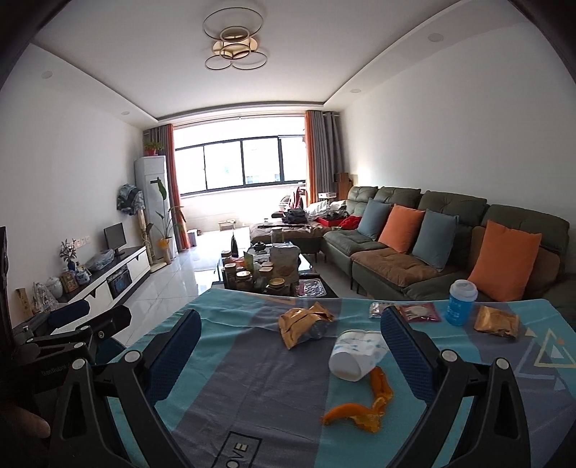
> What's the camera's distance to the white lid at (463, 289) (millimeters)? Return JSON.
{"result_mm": 303}
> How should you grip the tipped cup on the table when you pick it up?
Close your fingers gently around its sides and stop squeezing as soon as it is held, so that it isn't crushed.
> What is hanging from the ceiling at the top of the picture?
It is a light fixture with several rings.
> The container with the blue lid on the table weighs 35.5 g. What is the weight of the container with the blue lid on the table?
The container with the blue lid weighs 35.5 g.
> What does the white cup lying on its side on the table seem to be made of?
It seems to be made of paper.
